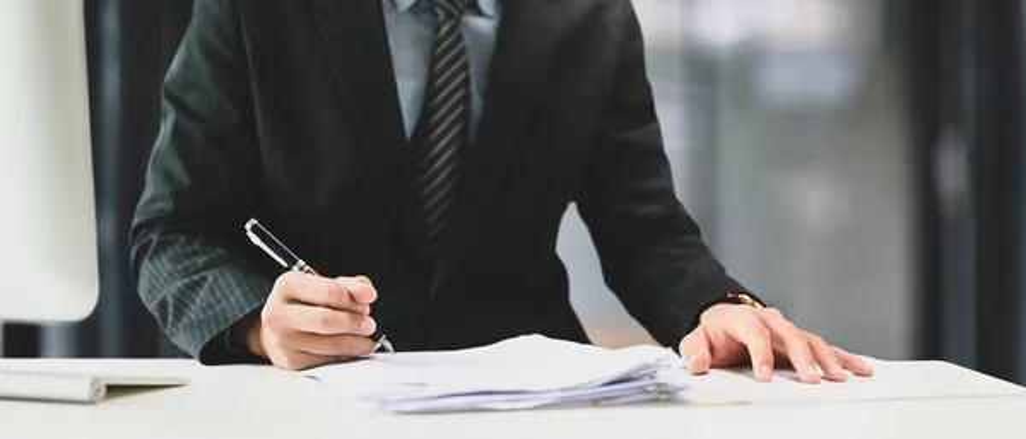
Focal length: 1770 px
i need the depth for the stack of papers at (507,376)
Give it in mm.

1193

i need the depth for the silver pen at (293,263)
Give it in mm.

1369

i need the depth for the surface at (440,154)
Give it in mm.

1672

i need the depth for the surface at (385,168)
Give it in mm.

1621

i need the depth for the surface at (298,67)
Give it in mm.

1625

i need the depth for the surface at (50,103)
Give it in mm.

1106

